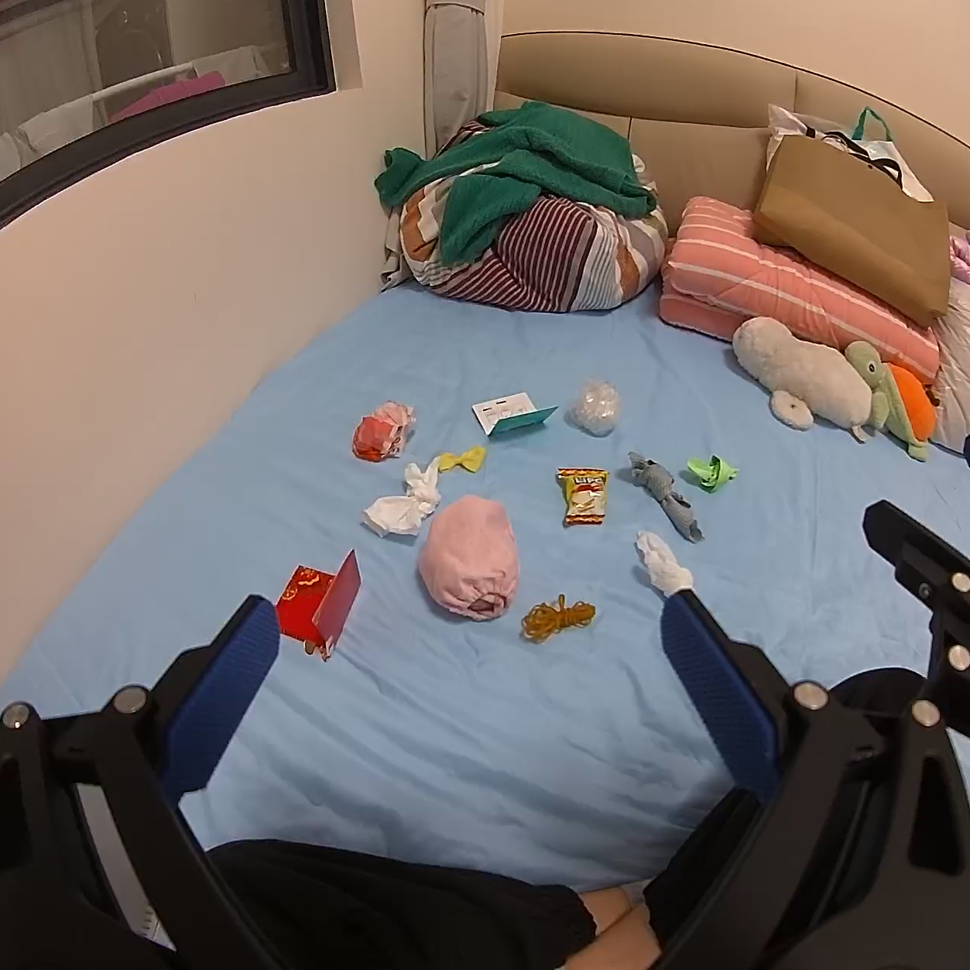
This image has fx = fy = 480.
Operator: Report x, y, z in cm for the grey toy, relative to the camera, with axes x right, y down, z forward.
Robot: (23.3, 3.2, 54.2)
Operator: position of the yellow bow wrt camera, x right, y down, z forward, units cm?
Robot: (-1.1, -1.2, 63.0)
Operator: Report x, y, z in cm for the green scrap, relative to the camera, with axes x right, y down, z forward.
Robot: (29.9, 0.7, 53.8)
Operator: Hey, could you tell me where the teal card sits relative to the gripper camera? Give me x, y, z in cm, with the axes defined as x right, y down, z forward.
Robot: (6.1, -6.6, 65.1)
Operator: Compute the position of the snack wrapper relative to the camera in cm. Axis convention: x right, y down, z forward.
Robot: (13.7, 3.2, 56.5)
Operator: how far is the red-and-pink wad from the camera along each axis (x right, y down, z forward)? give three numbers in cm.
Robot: (-11.8, -4.9, 63.2)
